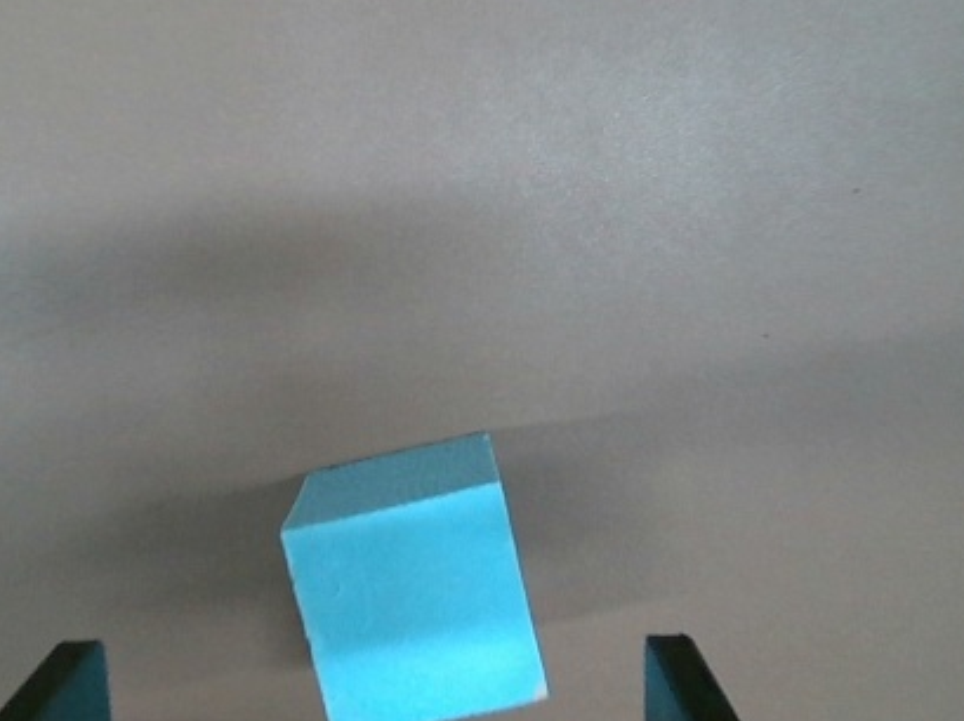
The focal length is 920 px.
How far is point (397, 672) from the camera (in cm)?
23.9
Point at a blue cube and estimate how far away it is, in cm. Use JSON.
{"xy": [404, 590], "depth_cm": 23.7}
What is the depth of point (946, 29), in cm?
27.8
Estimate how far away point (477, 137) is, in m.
0.282
